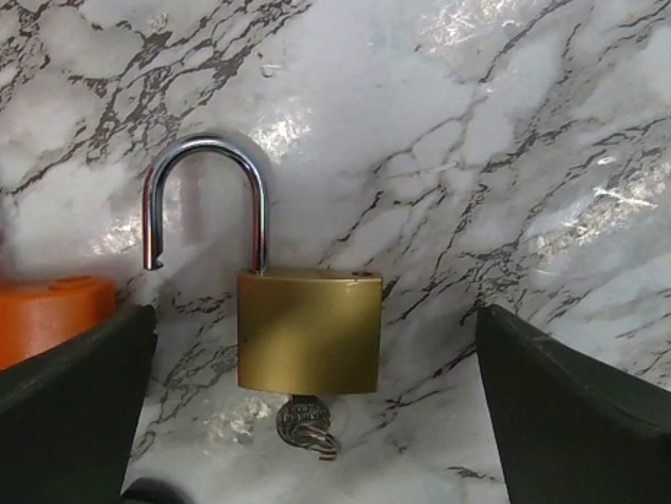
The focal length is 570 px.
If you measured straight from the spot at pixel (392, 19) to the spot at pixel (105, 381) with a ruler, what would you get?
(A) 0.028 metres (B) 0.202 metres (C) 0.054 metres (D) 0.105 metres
D

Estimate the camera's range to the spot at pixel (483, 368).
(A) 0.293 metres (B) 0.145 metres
B

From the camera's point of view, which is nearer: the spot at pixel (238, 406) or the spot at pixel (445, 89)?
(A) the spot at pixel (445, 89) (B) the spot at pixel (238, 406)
A

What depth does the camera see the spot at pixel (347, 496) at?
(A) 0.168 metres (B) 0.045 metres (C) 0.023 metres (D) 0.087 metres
A

